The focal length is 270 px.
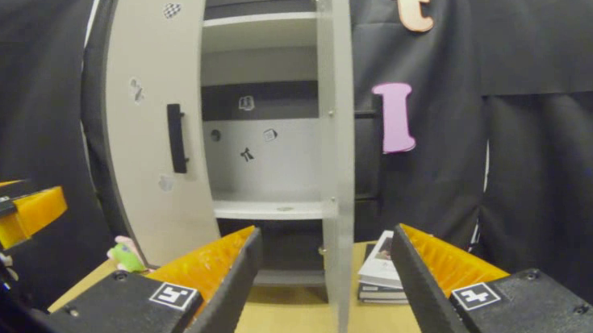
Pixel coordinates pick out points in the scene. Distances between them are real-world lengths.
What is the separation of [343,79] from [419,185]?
98.6 cm

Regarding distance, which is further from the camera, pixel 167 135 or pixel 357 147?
pixel 357 147

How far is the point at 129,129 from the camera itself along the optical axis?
18.94 inches

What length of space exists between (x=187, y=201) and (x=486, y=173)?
1.198 m

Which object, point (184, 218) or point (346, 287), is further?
point (184, 218)

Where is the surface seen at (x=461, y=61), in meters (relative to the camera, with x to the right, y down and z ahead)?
(0.715, -0.498, 0.868)

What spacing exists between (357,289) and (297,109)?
0.667 meters

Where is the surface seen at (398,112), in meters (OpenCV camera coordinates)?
(0.406, -0.239, 0.958)

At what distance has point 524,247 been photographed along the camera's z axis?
747mm

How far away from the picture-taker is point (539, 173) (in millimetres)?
667

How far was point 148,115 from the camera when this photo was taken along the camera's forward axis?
471 millimetres

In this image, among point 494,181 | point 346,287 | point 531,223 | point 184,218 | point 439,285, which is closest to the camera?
point 439,285

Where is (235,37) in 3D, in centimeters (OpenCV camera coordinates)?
(-16.2, -35.4, 55.6)

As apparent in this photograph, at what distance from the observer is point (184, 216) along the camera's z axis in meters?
0.547

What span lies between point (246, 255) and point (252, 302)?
2.362ft

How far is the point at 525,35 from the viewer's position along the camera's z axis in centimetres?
55.3

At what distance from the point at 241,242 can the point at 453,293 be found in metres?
0.111

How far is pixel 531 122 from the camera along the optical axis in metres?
0.667

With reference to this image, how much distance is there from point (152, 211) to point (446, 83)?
1173 millimetres

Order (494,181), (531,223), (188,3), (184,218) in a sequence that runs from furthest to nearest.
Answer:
(494,181) > (531,223) > (184,218) > (188,3)

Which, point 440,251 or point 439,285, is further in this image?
point 440,251

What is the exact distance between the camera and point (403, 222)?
110.0 centimetres

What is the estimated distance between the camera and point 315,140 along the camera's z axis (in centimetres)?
85.3
